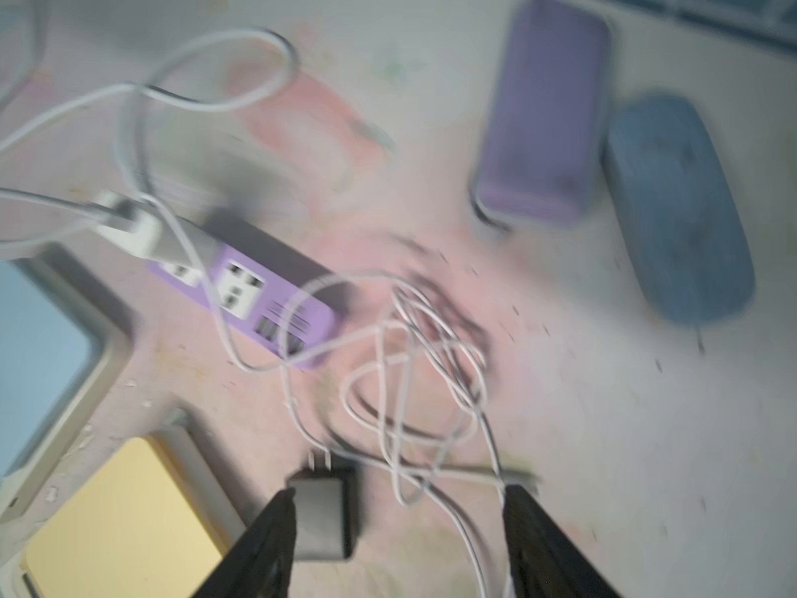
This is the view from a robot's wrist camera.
Question: tool tip to the purple power strip at x=315, y=322, distance please
In centimeters, please. Roughly is fine.
Answer: around 17 centimetres

Question: Where along the depth axis is the white plug at x=146, y=239, counting from the camera, in centimeters? Roughly is fine.
Answer: around 21 centimetres

Question: teleop check: sideways distance from claw to the white plug at x=146, y=239, in centimeters? Roughly is fine.
Answer: 16 centimetres left

Question: Please report the up or down distance, in the wrist camera image, between the gripper's pointing line and the white plug at x=146, y=239. In centimeters, please. Roughly is fine.
Answer: 3 centimetres up

